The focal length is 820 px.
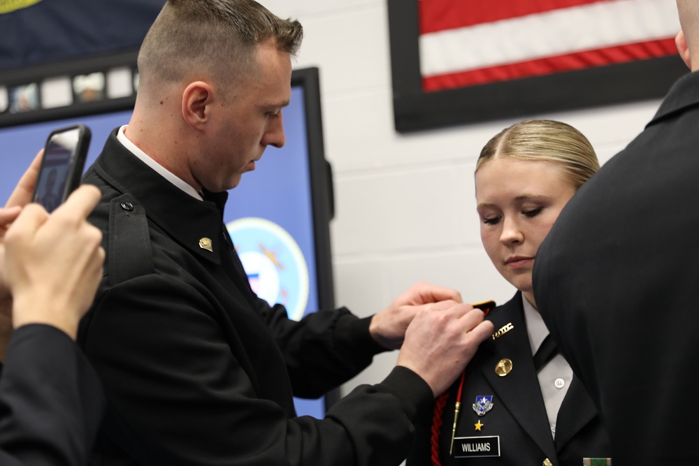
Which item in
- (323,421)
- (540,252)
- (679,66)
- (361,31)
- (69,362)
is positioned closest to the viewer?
(69,362)

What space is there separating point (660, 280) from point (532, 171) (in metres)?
0.61

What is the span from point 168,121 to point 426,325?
61 cm

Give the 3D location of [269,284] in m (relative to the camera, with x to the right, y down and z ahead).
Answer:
(-0.23, 0.15, 2.31)

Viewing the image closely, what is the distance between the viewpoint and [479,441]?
4.91ft

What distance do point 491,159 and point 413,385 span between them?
46 centimetres

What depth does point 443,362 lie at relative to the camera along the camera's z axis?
1511mm

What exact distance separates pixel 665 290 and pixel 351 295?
157cm

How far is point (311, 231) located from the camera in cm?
226

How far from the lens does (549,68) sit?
2.25m

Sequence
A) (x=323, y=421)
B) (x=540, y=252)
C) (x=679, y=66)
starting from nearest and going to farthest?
1. (x=540, y=252)
2. (x=323, y=421)
3. (x=679, y=66)

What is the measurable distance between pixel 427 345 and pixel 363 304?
0.93 meters

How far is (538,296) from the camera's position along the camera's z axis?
1.07m

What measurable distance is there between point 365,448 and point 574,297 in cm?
50

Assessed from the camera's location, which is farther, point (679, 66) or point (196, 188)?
point (679, 66)

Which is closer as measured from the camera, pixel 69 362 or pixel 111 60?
pixel 69 362

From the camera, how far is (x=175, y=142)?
150 cm

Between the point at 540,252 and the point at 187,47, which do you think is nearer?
the point at 540,252

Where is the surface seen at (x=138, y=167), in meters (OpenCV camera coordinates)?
(-0.37, -0.12, 1.45)

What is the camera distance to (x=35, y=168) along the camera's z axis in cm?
117

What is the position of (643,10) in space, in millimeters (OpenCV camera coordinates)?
(779, -589, 2168)

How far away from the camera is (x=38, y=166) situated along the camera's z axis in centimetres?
116

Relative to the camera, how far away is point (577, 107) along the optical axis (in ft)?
7.18
